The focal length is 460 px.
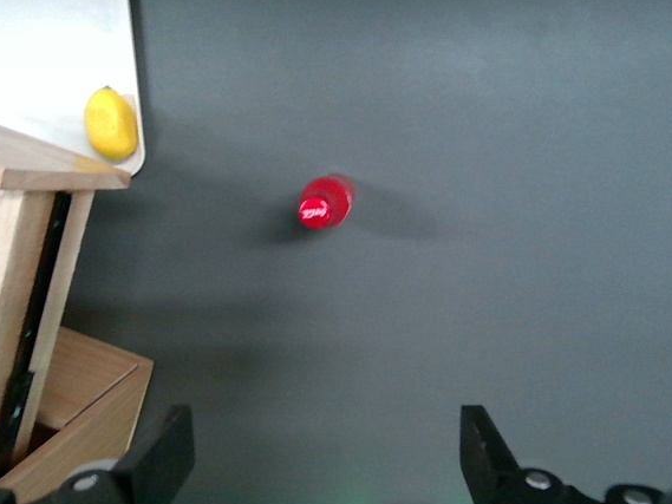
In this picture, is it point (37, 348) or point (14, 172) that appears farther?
point (37, 348)

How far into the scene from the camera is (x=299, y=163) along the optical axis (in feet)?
1.882

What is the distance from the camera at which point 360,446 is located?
2.142ft

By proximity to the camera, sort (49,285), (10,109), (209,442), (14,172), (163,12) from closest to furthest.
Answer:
(14,172)
(49,285)
(163,12)
(10,109)
(209,442)

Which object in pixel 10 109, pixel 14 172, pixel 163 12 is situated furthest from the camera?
pixel 10 109

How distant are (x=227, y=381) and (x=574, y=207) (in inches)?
20.48

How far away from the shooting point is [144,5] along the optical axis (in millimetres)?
547

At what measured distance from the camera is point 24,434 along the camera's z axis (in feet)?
1.441

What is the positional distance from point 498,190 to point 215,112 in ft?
1.198

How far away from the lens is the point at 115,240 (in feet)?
2.012

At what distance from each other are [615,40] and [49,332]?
674 millimetres

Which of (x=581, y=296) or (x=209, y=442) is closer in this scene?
(x=581, y=296)

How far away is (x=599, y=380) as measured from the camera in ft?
1.988

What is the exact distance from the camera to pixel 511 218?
0.569m

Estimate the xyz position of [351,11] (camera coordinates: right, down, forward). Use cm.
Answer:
(1.8, -28.2, 53.2)

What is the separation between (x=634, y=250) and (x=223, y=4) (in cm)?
59.1

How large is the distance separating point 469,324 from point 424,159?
0.738ft

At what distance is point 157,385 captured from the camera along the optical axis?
655 mm

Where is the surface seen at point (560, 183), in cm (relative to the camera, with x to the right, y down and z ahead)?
(27.9, -8.5, 55.5)

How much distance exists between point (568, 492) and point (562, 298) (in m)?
0.556

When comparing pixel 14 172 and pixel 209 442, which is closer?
pixel 14 172

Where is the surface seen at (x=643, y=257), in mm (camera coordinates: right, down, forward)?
(394, 7, 567)

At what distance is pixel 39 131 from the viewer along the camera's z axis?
58.6 centimetres
